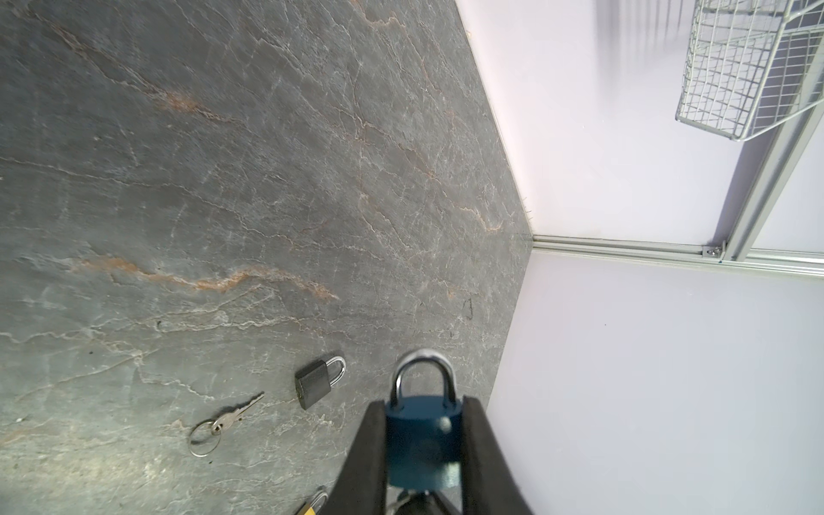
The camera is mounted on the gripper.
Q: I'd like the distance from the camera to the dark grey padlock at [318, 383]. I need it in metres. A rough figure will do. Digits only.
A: 0.27
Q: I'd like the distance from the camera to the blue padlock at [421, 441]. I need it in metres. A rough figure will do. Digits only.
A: 0.08
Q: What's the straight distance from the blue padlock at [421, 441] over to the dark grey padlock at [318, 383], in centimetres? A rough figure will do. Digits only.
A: 23
